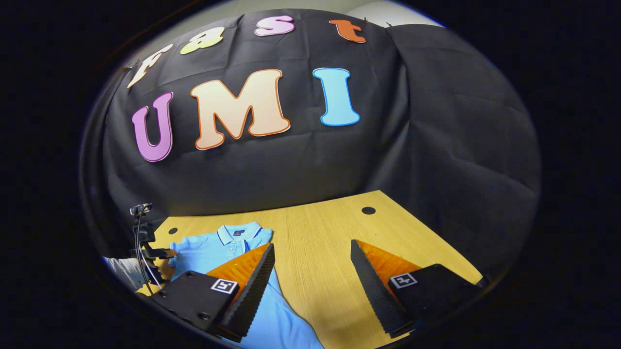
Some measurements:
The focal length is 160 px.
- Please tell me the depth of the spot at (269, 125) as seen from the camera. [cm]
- About 50.9 cm.
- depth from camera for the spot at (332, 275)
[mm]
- About 298 mm from the camera.
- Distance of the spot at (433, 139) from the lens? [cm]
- 57.1 cm or so.
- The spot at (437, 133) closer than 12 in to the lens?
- nope
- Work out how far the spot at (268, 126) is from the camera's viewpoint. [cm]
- Depth: 50.9 cm.
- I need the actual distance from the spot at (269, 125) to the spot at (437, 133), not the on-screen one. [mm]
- 764 mm
